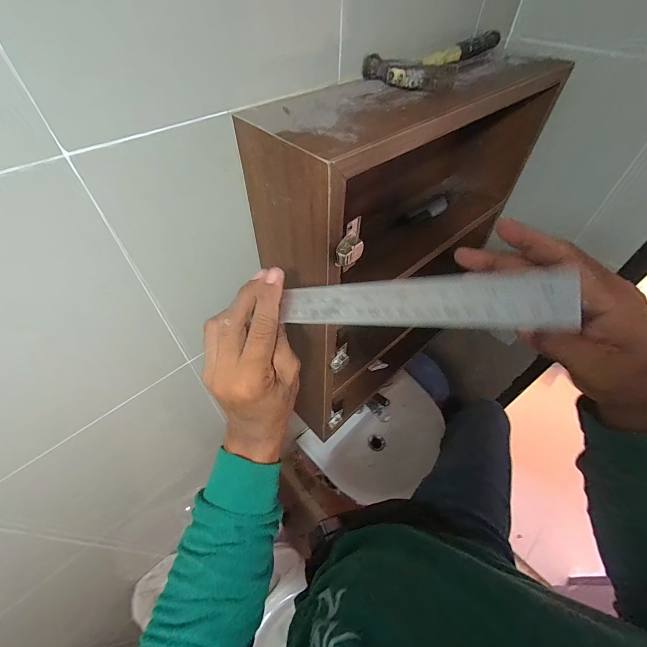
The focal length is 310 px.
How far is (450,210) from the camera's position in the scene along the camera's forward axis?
0.584 m

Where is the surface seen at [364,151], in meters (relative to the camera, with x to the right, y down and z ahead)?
(0.034, -0.145, 0.265)

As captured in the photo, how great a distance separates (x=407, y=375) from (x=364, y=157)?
0.977 metres

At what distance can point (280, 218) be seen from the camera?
0.345 m

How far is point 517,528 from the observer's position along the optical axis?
1.379m

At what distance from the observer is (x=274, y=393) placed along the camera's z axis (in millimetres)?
265

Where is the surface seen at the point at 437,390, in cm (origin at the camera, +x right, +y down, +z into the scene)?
(40.6, 23.9, 111.5)

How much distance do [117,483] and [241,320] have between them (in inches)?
21.42

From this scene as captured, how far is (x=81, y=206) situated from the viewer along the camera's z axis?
43.8 cm

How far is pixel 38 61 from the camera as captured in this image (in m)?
0.524

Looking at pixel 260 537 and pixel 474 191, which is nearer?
pixel 260 537

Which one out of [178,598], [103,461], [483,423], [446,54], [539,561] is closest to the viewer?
[178,598]

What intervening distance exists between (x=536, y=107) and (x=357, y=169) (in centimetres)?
40.1

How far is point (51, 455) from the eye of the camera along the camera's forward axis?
0.463 meters

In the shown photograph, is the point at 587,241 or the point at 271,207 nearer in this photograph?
the point at 271,207

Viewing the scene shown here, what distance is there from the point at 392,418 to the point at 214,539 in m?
0.948

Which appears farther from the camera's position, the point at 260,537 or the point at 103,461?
the point at 103,461

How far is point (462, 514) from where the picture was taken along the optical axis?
511 millimetres

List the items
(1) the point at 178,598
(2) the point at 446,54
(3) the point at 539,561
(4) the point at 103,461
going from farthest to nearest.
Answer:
1. (3) the point at 539,561
2. (4) the point at 103,461
3. (2) the point at 446,54
4. (1) the point at 178,598

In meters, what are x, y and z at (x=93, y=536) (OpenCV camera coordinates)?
(-0.409, 0.379, 0.558)

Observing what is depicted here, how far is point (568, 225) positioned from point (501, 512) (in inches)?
23.02

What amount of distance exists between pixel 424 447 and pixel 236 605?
993 mm

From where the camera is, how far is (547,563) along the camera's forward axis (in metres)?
1.293
